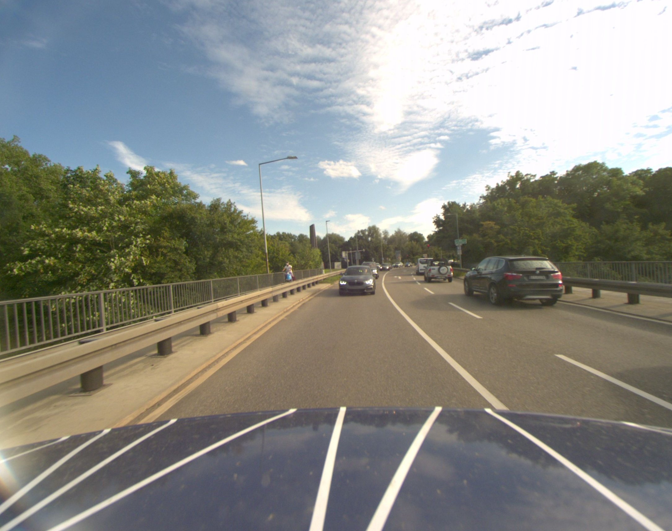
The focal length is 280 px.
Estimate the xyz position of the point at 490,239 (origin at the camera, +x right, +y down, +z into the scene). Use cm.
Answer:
(1909, -325, 3421)

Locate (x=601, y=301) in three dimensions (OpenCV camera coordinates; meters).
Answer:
(8.72, 1.19, 9.03)

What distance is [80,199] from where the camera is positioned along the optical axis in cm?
1756

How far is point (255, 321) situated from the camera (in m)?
8.21

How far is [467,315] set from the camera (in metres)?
8.37

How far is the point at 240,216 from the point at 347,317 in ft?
45.1

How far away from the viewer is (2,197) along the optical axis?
22.3 meters

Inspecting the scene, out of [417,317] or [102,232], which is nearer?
[417,317]

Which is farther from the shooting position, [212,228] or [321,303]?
[212,228]

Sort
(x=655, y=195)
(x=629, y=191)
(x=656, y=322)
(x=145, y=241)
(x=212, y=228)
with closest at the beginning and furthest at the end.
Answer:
(x=656, y=322) → (x=145, y=241) → (x=212, y=228) → (x=629, y=191) → (x=655, y=195)

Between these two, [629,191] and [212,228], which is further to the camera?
[629,191]

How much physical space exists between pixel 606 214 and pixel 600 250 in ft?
74.2

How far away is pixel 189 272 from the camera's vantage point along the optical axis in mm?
16643

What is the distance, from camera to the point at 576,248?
93.4ft

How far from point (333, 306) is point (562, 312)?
7.47 m

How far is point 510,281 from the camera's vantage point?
8.32 meters

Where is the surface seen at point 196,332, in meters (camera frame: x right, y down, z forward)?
(-2.52, 1.22, 5.19)

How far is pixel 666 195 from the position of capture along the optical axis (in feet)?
146

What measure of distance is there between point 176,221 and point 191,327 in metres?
13.6

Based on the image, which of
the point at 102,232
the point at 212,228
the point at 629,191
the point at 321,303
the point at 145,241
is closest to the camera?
the point at 321,303

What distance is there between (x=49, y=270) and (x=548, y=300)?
2145cm

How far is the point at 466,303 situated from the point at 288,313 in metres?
6.69

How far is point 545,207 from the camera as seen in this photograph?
3637cm
